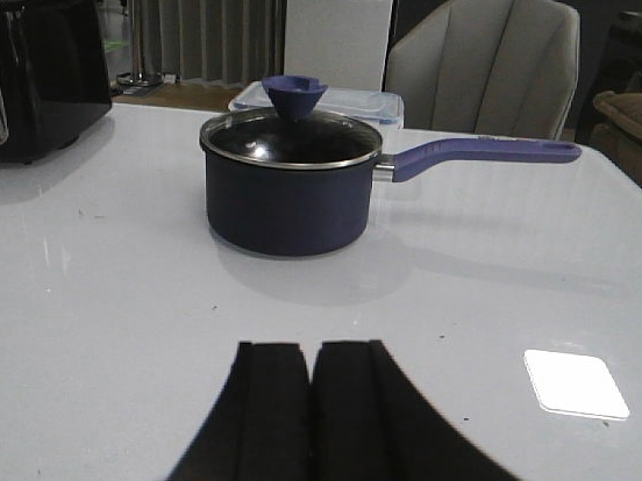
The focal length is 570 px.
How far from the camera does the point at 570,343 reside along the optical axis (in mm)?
439

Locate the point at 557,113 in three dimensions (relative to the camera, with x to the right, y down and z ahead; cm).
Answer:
(54.3, -29.3, 134.2)

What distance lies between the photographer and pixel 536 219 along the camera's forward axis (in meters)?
0.636

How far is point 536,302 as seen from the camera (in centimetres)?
48.5

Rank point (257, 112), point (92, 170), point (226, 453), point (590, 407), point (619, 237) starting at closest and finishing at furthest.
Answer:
point (226, 453) < point (590, 407) < point (257, 112) < point (619, 237) < point (92, 170)

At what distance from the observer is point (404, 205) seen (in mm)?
641

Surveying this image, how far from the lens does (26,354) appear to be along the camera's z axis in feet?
1.230

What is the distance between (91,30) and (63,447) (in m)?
0.603

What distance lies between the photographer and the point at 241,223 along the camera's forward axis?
19.99 inches

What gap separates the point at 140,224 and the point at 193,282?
120 mm

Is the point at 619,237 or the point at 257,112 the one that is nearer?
the point at 257,112

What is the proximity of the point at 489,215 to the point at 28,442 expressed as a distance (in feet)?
1.610

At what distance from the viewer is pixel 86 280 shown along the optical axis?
17.98 inches

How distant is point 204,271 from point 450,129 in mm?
1239

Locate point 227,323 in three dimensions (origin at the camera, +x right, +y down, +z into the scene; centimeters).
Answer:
(-6.9, 6.1, 42.1)

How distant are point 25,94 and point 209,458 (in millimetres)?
636

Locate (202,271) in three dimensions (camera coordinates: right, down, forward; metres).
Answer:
(-0.100, 0.026, 0.484)

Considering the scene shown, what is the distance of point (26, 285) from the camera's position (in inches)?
17.51

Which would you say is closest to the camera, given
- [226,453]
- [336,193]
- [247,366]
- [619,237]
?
[226,453]

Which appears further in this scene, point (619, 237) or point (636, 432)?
point (619, 237)

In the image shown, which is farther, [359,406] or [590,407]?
[590,407]

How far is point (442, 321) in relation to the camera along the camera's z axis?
44.9 cm

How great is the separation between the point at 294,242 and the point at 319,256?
3.0 centimetres
